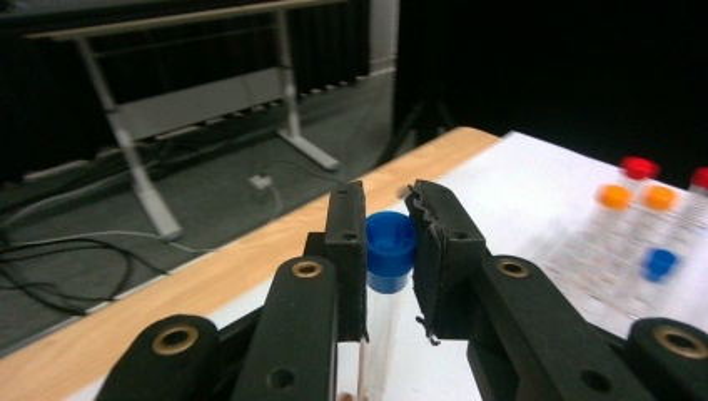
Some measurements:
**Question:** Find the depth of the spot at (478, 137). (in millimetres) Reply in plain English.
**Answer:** The spot at (478, 137) has a depth from the camera of 652 millimetres.

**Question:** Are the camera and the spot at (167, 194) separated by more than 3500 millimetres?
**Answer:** No

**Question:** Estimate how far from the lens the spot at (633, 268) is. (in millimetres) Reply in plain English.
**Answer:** From the lens, the spot at (633, 268) is about 286 millimetres away.

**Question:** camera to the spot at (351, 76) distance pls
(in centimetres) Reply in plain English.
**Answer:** From where the picture was taken, the spot at (351, 76) is about 251.2 centimetres away.

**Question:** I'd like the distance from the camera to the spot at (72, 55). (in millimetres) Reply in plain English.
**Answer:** The spot at (72, 55) has a depth from the camera of 1575 millimetres.

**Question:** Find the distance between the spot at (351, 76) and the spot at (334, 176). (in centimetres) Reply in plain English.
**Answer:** Taking depth into account, the spot at (351, 76) and the spot at (334, 176) are 115.0 centimetres apart.

